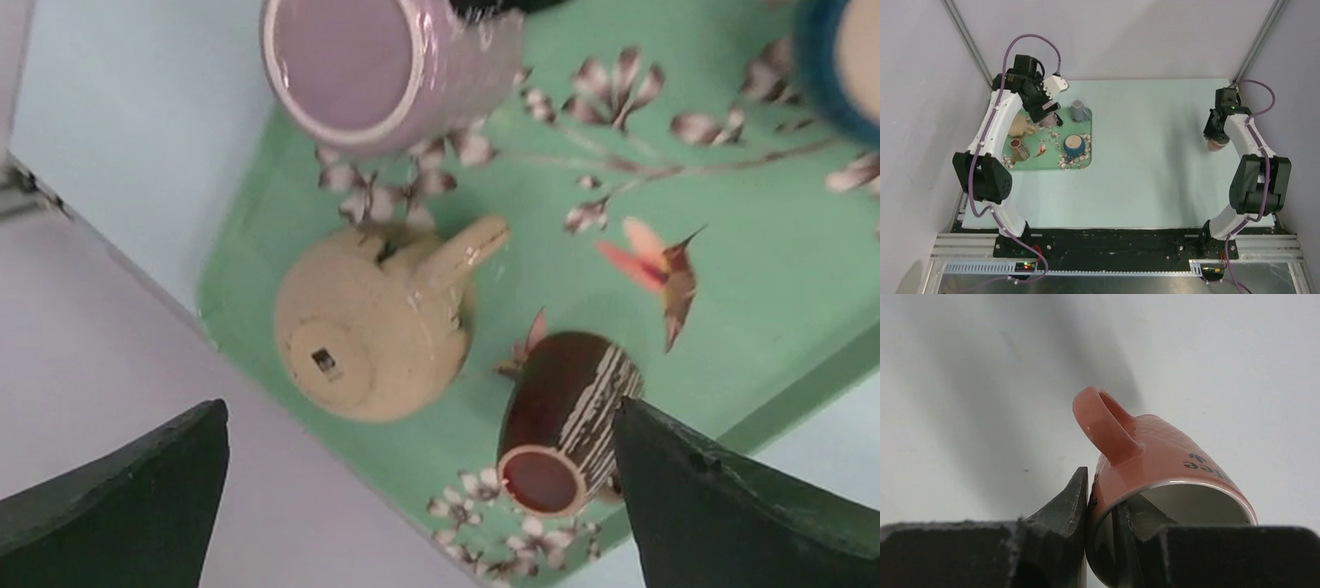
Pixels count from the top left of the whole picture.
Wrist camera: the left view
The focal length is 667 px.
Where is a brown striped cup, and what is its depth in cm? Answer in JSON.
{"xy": [568, 420], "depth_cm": 29.9}
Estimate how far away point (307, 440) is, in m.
0.548
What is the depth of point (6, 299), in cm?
48.1
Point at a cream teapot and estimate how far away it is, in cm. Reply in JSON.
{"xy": [373, 318], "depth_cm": 30.2}
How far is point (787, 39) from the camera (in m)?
0.262
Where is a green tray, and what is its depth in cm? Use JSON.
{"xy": [765, 282], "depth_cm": 30.5}
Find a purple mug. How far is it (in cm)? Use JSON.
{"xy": [373, 36], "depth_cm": 24.3}
